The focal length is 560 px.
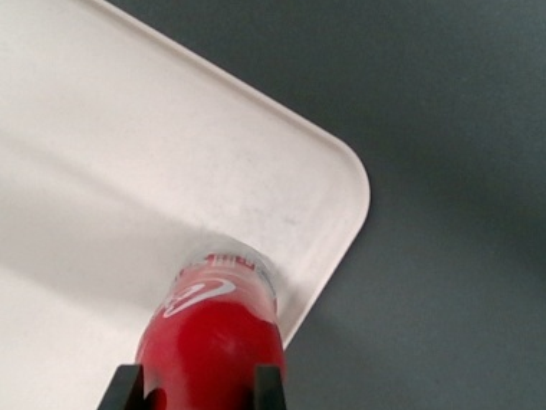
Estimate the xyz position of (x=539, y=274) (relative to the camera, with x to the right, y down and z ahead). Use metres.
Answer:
(0.149, 0.039, 0.323)

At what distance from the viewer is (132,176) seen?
0.981 feet

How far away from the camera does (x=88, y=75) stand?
29.2cm

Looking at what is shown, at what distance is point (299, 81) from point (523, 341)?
0.195 metres

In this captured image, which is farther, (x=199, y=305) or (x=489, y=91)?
(x=489, y=91)

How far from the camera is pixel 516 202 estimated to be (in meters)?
0.318

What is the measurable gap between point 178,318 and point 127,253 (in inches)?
5.38

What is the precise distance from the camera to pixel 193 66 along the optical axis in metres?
0.296

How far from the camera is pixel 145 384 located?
0.499 ft

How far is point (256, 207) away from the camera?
306 mm

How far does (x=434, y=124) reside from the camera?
1.017 feet

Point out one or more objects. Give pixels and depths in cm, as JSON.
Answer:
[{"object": "coke bottle", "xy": [207, 357], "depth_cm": 15.6}]

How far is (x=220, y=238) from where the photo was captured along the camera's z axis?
0.306 metres

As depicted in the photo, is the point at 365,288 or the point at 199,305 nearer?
the point at 199,305

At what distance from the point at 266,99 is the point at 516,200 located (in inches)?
5.88

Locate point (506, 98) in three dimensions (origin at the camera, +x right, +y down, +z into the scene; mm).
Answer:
(126, -58, 311)

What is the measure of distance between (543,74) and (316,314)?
0.591 ft

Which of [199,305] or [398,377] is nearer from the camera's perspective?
[199,305]
